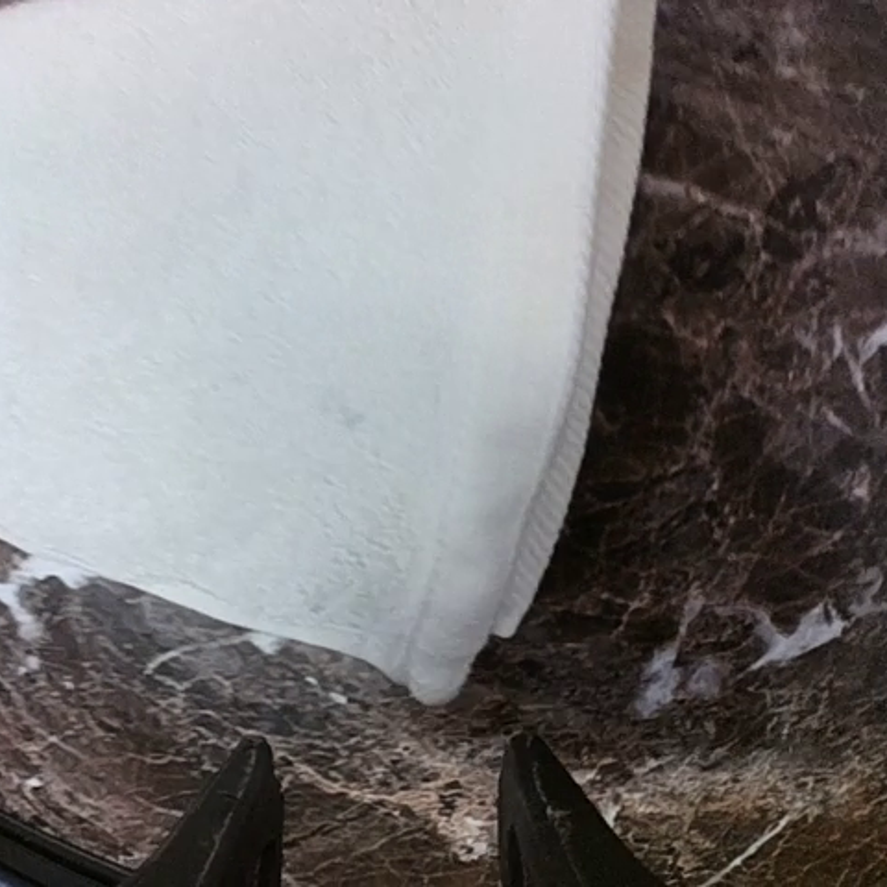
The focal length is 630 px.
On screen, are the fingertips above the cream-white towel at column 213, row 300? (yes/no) no
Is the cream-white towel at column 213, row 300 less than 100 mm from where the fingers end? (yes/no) yes
